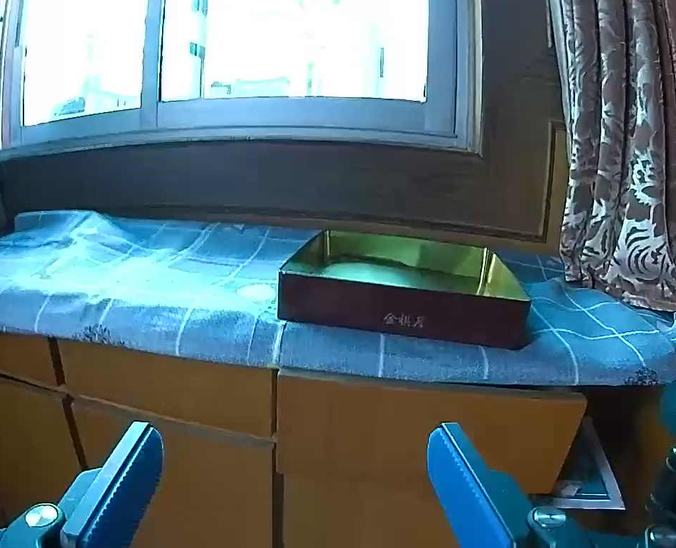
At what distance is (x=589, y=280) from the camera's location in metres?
0.683

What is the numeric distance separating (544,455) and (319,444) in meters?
0.245

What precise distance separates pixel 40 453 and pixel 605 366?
2.622ft

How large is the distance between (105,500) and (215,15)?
1070 mm

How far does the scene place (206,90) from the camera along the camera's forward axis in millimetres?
927

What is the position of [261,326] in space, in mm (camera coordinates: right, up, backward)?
(-77, -53, -434)

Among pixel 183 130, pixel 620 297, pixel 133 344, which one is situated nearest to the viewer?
pixel 133 344

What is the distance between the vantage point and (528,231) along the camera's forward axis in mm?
810

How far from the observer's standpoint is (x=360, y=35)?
854mm

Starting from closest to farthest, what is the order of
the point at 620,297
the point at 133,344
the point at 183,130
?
the point at 133,344 → the point at 620,297 → the point at 183,130

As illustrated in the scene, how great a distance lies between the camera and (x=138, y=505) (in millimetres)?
84

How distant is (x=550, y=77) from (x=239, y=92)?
669 mm

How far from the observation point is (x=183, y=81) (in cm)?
92.1

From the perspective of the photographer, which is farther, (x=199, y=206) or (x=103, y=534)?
(x=199, y=206)

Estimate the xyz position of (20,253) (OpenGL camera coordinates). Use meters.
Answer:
(-0.539, 0.045, -0.603)

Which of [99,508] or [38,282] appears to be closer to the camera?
[99,508]

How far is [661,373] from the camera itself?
41.1 cm

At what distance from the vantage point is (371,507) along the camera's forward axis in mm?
486

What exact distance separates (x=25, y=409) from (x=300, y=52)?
879 mm

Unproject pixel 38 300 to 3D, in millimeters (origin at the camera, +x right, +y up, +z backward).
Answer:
(-362, -27, -439)

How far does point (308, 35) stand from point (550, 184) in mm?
599

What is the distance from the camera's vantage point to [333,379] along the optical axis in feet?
1.314

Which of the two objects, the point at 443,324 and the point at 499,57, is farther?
the point at 499,57
